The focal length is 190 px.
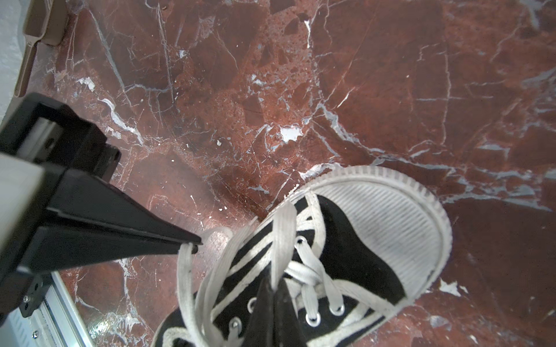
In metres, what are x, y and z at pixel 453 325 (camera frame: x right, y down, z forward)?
(0.121, 0.094, 0.130)

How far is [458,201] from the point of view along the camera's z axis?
5.31 inches

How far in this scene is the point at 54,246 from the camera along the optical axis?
0.089 m

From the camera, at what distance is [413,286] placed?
107 mm

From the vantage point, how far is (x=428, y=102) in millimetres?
147

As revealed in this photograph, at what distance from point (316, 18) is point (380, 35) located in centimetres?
6.1

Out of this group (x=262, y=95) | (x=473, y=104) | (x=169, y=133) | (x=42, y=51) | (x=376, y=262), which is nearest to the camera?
(x=376, y=262)

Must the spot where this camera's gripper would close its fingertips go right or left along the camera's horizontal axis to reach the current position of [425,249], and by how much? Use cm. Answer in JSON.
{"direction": "right", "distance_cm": 8.4}

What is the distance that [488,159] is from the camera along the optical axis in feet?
0.432

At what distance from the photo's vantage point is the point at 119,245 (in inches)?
4.16

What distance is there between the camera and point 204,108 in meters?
0.221

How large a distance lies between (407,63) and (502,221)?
12.2 centimetres

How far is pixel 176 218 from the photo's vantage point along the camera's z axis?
0.220 m

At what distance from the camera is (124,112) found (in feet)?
0.882

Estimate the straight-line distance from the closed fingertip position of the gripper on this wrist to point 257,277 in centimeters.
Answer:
3.3

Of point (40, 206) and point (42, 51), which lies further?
point (42, 51)

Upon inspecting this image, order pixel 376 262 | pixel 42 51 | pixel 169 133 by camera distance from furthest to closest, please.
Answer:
pixel 42 51, pixel 169 133, pixel 376 262

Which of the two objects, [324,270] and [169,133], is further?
[169,133]

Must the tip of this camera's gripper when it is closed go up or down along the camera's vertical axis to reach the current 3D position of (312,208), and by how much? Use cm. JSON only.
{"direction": "up", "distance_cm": 3.0}

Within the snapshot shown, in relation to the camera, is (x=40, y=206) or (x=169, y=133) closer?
(x=40, y=206)

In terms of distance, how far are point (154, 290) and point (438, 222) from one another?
269 mm

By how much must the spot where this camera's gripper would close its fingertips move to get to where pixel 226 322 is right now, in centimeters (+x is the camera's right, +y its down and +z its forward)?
(-2.4, 2.9, 1.8)

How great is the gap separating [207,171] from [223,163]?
0.81 inches

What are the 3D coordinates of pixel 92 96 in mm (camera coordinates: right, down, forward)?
(-271, -112, 298)

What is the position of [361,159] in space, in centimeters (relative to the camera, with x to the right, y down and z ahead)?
(7.4, -1.2, 15.9)

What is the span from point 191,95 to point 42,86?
354mm
